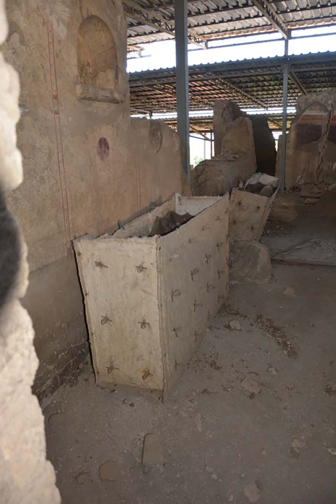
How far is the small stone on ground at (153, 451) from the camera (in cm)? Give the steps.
Endpoints: (152, 433), (151, 466)
Physical size: about 25.3 cm
Apparent size = sqrt((152 - 151)^2 + (466 - 433)^2) = 33 px
Focal length: about 390 px
Depth = focal length * physical size / apparent size = 390 * 25.3 / 33 = 299.0 cm
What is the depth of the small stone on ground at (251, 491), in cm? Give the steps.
Endpoints: (247, 484), (256, 502)
Physical size: about 14.0 cm
Apparent size = sqrt((256 - 247)^2 + (502 - 484)^2) = 20 px
Depth = focal length * physical size / apparent size = 390 * 14.0 / 20 = 273.0 cm
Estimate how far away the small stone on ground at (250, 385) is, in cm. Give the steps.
Endpoints: (242, 380), (259, 393)
Physical size: about 20.2 cm
Apparent size = sqrt((259 - 242)^2 + (393 - 380)^2) = 21 px
Depth = focal length * physical size / apparent size = 390 * 20.2 / 21 = 375.1 cm
